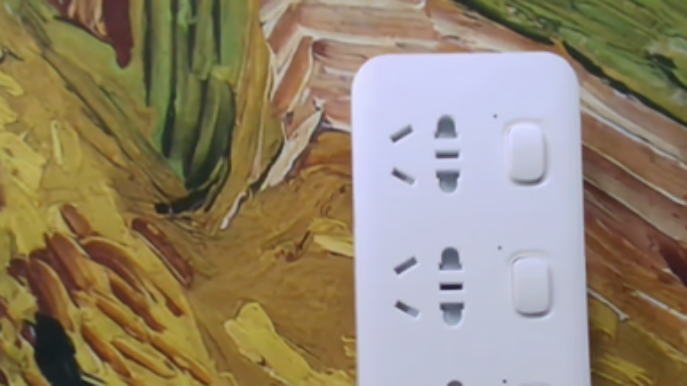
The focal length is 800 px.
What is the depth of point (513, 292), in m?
0.249
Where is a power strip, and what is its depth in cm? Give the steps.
Position in the image: (470, 294)
Opposite edges: (356, 310), (586, 300)
Apparent size = sqrt((586 - 356)^2 + (310 - 300)^2) = 230 px
Actual size ≈ 7.1 cm
Depth = focal length * actual size / apparent size = 800 * 7.1 / 230 = 24.7 cm
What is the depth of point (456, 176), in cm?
25.2
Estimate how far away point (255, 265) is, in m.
0.275
